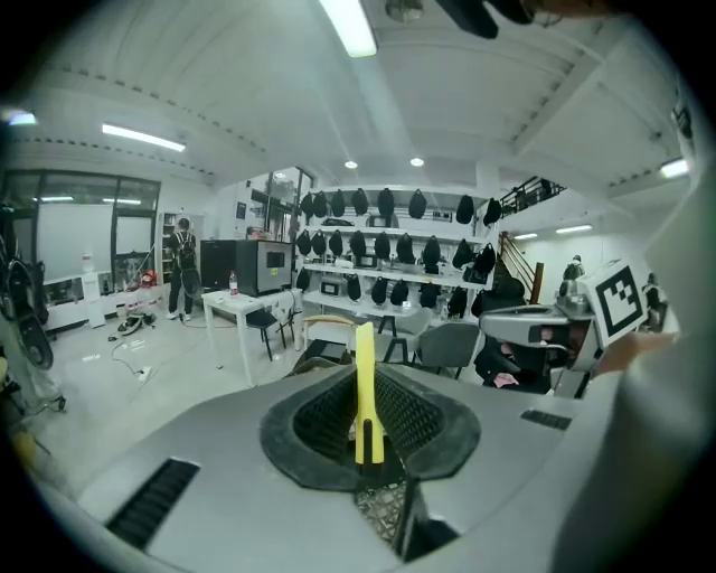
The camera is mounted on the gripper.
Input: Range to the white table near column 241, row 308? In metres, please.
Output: 1.06
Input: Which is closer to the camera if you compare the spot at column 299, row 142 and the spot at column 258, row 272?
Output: spot at column 258, row 272
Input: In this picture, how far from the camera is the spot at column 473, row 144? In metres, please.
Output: 1.55
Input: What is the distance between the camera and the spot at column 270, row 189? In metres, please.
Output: 4.81
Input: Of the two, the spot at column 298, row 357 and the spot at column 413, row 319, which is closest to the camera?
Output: spot at column 413, row 319
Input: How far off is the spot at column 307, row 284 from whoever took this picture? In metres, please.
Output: 1.80
